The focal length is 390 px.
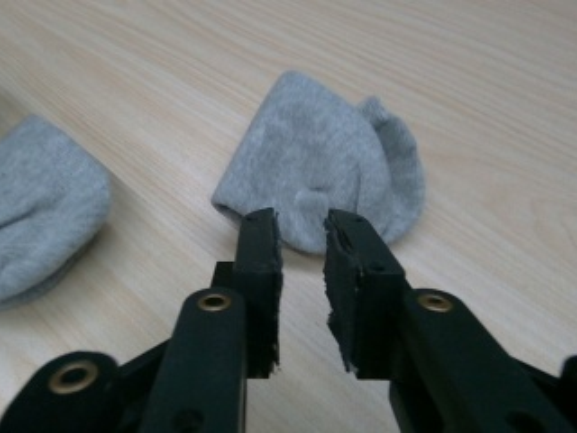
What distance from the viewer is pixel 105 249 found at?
0.520ft

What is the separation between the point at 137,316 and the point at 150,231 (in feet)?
0.123

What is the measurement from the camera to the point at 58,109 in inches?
8.00

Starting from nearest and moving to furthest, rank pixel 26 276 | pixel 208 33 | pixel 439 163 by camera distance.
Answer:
1. pixel 26 276
2. pixel 439 163
3. pixel 208 33

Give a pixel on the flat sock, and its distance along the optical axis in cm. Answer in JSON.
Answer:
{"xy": [2, 221], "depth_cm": 14.5}

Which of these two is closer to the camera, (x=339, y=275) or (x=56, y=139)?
(x=339, y=275)

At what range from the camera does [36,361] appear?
13.2cm

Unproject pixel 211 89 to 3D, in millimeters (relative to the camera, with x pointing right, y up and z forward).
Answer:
(-44, 72, 220)

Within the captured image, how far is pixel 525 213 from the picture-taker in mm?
185

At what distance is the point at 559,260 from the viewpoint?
0.172 m

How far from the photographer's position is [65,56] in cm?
22.8

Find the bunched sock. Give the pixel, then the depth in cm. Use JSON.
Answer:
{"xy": [325, 172], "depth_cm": 15.9}

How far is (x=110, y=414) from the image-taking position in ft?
0.182

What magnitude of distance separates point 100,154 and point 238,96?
0.080 m

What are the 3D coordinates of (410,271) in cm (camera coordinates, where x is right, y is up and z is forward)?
(5.0, -2.3, 16.4)

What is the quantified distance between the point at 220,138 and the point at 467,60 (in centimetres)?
16.6

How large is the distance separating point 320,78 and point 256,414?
0.181m

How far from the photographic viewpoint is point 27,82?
8.42 inches
